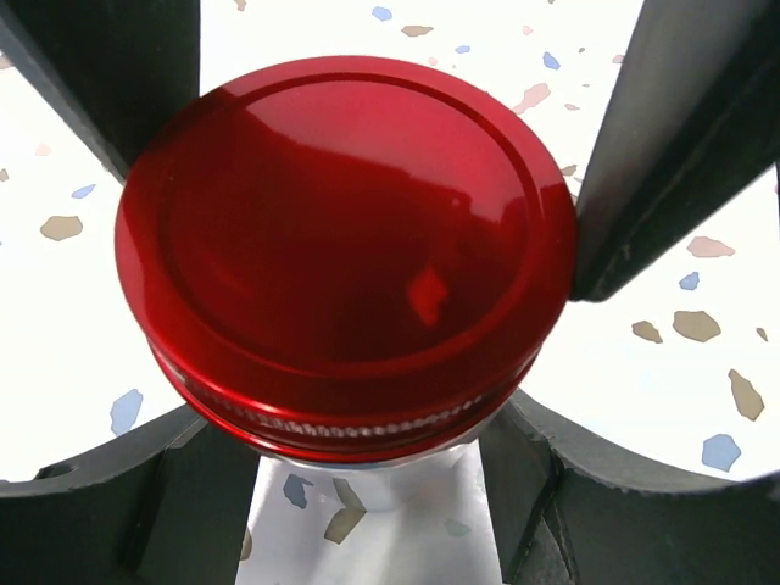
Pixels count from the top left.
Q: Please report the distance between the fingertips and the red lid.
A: About 9.4 cm
